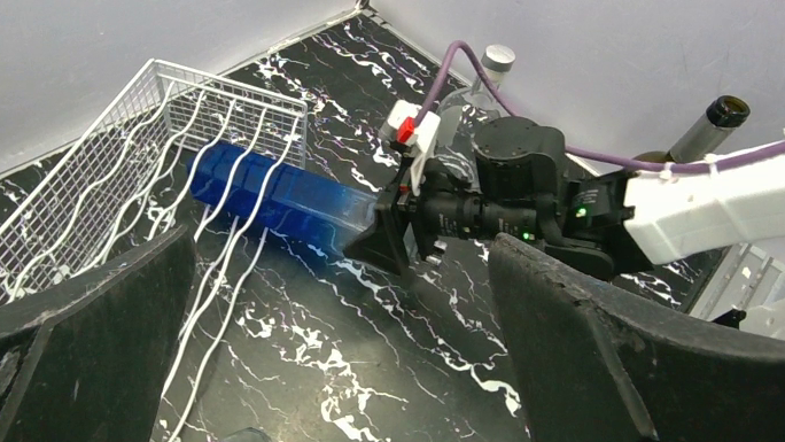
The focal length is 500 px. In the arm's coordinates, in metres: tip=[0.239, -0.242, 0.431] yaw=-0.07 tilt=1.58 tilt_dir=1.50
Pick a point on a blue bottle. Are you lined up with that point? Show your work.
Blue bottle: at (316, 209)
Where the gripper would land if lowered vertically: below the image
Gap right in the image ≈ 0.009 m
Gap up in the image ≈ 0.245 m
Image right, in the arm's axes = (cos(yaw), sin(yaw)) = (cos(-0.07), sin(-0.07)) = (0.998, -0.070)
Image up, in the arm's axes = (-sin(yaw), cos(yaw)) = (0.070, 0.998)
Move = gap right × image right + gap up × image up = 0.009 × (0.998, -0.070) + 0.245 × (0.070, 0.998) = (0.026, 0.244) m
New position = tip + move = (0.239, -0.242) + (0.026, 0.244) = (0.265, 0.002) m
Distance to move = √(0.026² + 0.244²) = 0.245 m
Lined up (within 0.02 m)? 0.245 ≥ 0.02, so no
